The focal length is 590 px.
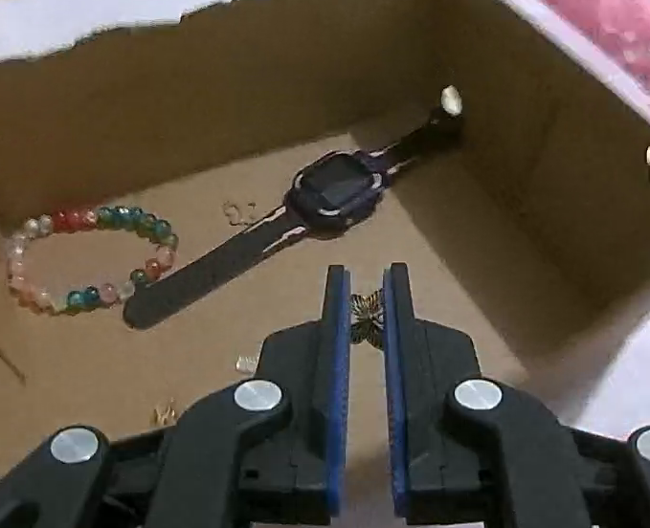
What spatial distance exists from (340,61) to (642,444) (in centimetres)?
29.9

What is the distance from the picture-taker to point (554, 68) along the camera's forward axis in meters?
0.262

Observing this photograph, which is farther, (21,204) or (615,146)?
(21,204)

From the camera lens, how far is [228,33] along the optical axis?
11.12 inches

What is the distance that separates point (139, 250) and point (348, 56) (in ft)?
0.536

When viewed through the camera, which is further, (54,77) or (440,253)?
(440,253)

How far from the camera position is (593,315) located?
0.983ft

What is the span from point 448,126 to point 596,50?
0.614 feet

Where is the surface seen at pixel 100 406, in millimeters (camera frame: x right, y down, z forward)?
(-106, 71, 261)

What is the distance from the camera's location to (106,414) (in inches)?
10.18

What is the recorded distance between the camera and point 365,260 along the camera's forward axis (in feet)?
1.038

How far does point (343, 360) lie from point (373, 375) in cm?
18.2

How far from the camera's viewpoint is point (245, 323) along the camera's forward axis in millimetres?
292

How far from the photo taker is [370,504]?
0.246m

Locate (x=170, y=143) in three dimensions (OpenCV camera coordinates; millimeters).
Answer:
(-88, -65, 321)

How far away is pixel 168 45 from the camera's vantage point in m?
0.272

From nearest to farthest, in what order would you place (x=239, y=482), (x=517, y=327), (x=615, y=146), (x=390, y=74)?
1. (x=239, y=482)
2. (x=615, y=146)
3. (x=517, y=327)
4. (x=390, y=74)

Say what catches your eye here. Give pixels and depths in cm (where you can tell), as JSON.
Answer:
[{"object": "small gold butterfly charm", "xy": [365, 309]}, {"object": "coloured bead bracelet", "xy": [88, 256]}, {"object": "dark wristwatch", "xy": [327, 191], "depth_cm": 32.2}, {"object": "open cardboard box", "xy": [592, 122], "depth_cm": 25.3}]
